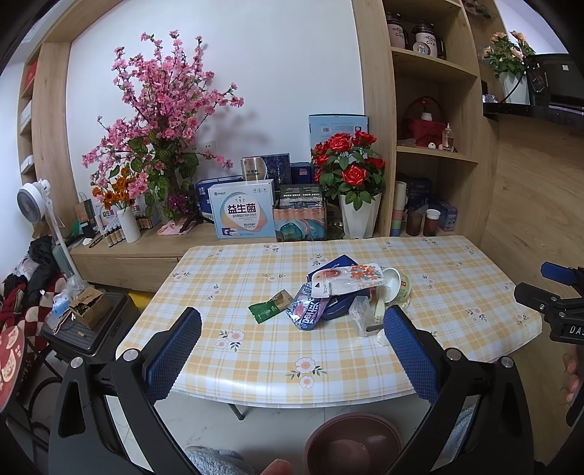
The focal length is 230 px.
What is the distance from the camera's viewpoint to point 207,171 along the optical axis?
3.740ft

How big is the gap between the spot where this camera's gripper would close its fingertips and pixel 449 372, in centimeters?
9.5

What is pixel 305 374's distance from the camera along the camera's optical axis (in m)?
0.378

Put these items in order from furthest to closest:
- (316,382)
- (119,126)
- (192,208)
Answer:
(192,208), (119,126), (316,382)

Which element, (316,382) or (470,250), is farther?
(470,250)

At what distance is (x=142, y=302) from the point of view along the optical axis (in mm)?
1090

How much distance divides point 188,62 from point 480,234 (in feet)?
5.628

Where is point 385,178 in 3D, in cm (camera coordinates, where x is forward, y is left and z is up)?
(78.1, -36.2, 24.4)

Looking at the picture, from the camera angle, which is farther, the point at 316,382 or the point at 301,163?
the point at 301,163

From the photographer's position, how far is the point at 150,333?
46.7 cm

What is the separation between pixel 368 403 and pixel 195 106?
4.479 ft

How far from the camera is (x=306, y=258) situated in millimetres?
747

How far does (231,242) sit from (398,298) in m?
0.711

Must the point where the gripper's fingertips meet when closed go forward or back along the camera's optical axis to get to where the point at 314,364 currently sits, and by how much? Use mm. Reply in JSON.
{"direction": "forward", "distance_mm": 269}

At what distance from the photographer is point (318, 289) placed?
19.43 inches

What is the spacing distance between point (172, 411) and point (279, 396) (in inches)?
27.91

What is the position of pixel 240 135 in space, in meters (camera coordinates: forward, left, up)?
(1.040, 0.256, 0.548)

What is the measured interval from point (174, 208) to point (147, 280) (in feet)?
1.350

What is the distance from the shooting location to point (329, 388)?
13.72 inches

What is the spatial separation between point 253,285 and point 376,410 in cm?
68.6

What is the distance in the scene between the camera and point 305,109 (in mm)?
955

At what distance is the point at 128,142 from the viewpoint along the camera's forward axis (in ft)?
2.418

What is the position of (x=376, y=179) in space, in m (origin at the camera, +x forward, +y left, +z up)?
(0.736, -0.305, 0.225)

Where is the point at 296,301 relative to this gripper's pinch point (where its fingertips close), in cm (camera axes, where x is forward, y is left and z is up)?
(38.0, -1.5, -10.0)

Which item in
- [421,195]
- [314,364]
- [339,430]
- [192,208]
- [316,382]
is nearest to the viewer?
[316,382]

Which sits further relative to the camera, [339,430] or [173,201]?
[173,201]

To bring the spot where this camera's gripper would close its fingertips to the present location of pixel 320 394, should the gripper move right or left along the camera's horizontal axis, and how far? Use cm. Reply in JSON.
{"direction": "right", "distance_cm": 5.5}
